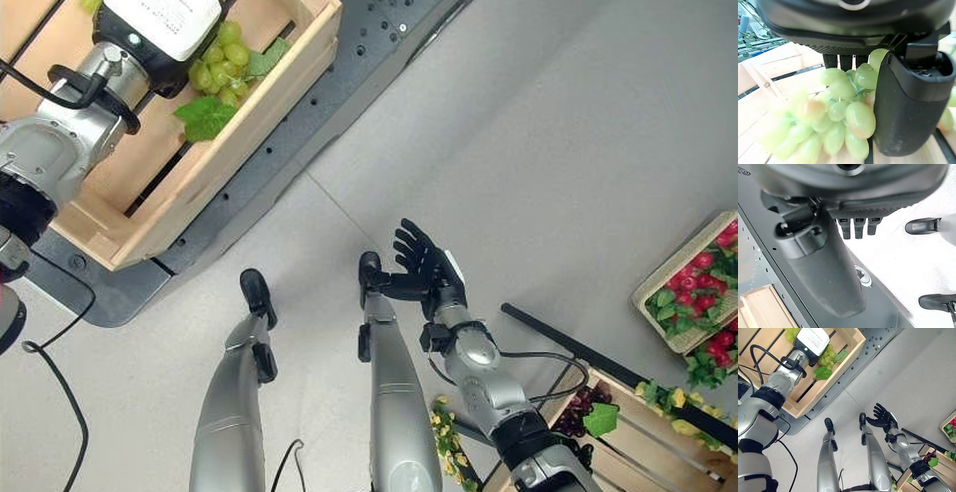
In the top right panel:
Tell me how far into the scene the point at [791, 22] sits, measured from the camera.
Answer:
50 mm
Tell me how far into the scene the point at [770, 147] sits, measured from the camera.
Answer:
90 mm
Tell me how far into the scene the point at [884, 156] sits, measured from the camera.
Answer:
84 mm
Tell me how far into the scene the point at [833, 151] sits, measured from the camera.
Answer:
90 mm
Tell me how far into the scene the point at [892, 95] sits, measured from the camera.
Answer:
62 mm
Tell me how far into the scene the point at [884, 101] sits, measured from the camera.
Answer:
69 mm
